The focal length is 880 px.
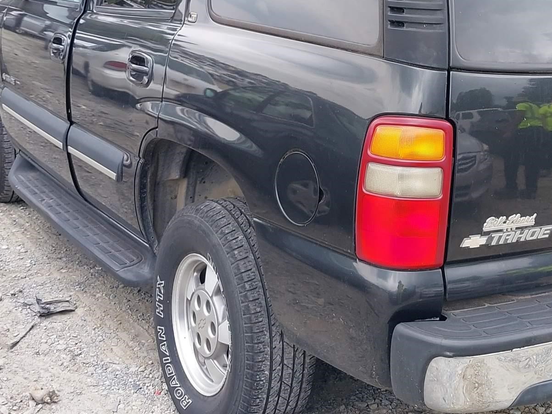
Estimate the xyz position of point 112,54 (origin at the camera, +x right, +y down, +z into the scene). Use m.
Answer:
(-0.66, -0.62, 3.61)

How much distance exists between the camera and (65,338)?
13.4 feet

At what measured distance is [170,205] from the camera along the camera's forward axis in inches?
139

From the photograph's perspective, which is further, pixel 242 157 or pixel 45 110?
pixel 45 110

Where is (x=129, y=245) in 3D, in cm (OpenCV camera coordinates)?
(-62, 16, 386)

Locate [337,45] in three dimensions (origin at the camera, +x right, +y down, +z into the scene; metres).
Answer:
(0.18, -0.46, 2.49)

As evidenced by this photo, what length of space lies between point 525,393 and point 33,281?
298 cm

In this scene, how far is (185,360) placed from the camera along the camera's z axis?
332 cm

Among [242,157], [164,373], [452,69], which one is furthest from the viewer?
[164,373]

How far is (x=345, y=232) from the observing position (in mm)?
2412

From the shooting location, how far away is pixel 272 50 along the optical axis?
2.72 meters

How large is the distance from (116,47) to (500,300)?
194cm

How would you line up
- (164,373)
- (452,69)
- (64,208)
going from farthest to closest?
(64,208), (164,373), (452,69)

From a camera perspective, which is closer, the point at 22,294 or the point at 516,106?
the point at 516,106

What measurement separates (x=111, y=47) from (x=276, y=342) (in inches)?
59.2

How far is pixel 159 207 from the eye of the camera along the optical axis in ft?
11.7

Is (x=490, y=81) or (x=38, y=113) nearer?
(x=490, y=81)

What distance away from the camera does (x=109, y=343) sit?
13.2 feet

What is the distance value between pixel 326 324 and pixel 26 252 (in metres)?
2.87

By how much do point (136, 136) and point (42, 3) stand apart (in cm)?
151

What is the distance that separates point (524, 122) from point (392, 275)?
0.55 metres

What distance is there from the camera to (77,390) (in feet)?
12.0

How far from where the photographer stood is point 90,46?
12.6 feet
